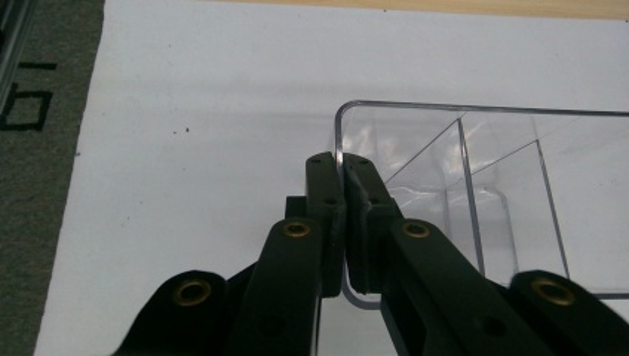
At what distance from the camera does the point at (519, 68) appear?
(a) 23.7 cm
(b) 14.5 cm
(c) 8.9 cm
a
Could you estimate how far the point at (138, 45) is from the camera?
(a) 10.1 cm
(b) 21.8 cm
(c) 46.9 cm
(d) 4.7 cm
b
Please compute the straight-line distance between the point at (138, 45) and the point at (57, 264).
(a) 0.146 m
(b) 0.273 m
a
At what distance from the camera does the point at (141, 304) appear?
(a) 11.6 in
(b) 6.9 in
b
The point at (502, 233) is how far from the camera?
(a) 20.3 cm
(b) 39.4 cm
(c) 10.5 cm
a
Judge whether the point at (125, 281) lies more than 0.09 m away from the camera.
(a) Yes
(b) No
a
